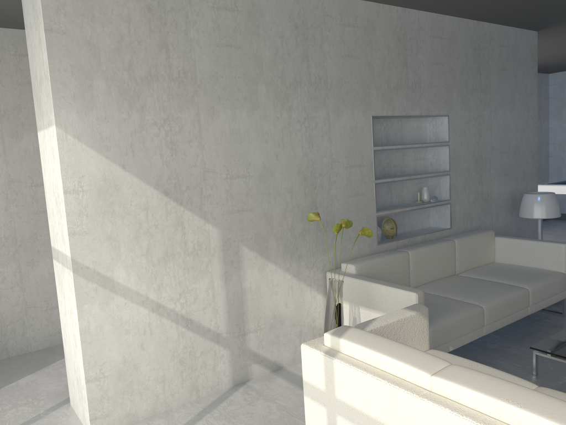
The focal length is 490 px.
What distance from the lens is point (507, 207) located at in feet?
15.9

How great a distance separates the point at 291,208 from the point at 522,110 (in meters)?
3.00

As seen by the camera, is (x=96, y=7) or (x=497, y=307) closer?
(x=96, y=7)

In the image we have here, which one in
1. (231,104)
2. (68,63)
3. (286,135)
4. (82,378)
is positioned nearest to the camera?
(68,63)

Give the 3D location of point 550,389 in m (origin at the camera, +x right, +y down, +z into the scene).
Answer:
(1.14, 0.75, 2.09)

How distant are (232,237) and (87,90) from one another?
117 cm

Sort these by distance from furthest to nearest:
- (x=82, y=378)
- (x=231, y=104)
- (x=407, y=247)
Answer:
1. (x=407, y=247)
2. (x=231, y=104)
3. (x=82, y=378)

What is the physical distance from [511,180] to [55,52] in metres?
4.20

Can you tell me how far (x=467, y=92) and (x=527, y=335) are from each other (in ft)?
6.92

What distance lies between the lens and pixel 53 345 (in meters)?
4.00

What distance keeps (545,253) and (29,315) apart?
4.17 m

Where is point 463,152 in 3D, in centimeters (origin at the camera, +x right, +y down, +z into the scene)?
(161, -53, 437)

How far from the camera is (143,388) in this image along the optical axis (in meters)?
2.76

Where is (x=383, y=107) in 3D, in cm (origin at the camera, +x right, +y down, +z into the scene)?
(77, -80, 374)

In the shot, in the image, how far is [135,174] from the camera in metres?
2.66

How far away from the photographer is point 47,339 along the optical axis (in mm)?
3973

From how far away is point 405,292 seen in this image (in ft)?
9.45

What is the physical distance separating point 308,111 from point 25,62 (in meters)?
2.24

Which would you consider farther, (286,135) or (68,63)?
(286,135)

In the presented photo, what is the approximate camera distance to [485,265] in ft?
13.8

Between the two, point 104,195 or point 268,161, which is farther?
point 268,161

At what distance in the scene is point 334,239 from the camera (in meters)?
3.53

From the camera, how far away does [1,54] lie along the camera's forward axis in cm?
367
